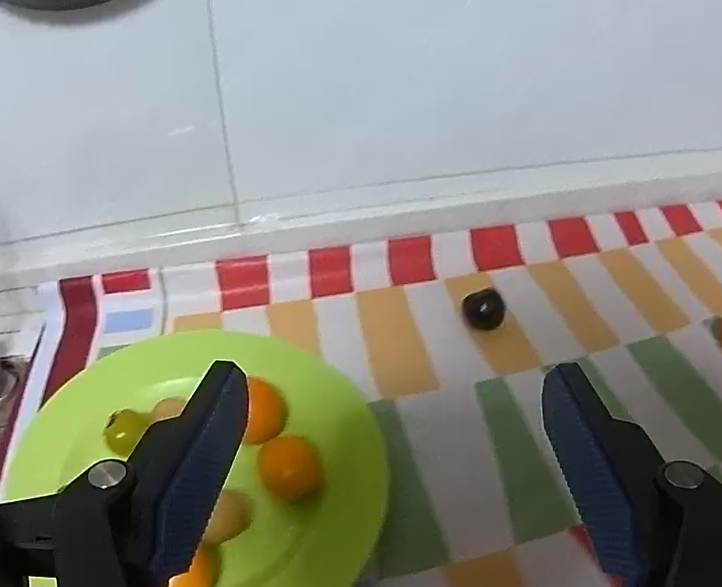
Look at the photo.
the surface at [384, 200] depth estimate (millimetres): 423
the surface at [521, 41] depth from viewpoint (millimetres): 361
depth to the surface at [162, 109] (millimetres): 342
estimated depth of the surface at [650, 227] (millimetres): 451
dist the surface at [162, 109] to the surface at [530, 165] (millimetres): 306
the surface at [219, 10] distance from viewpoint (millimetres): 308
